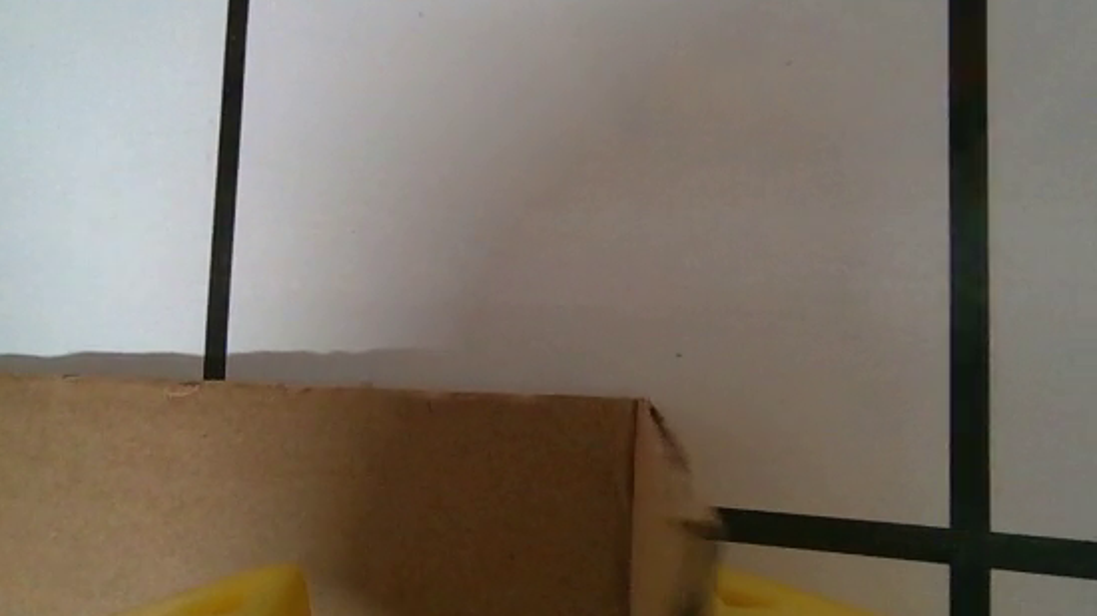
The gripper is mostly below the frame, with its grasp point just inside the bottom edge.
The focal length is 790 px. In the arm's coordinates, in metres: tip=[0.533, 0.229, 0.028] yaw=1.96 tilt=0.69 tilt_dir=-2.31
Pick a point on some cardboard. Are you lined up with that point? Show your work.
Cardboard: at (487, 543)
Going straight down, the gripper lands at: (496, 590)
Error right in the picture ≈ -0.001 m
Error up in the picture ≈ 0.007 m
Picture right, in the arm's axes = (cos(yaw), sin(yaw)) = (cos(1.96), sin(1.96)) = (-0.379, 0.925)
Picture up, in the arm's axes = (-sin(yaw), cos(yaw)) = (-0.925, -0.379)
Move = error right × picture right + error up × picture up = -0.001 × (-0.379, 0.925) + 0.007 × (-0.925, -0.379) = (-0.006, -0.004) m
Target = tip + move = (0.533, 0.229) + (-0.006, -0.004) = (0.527, 0.225) m
Length of the move = √((-0.006)² + (-0.004)²) = 0.007 m
Lined up (within 0.02 m)? 0.007 < 0.02, so yes
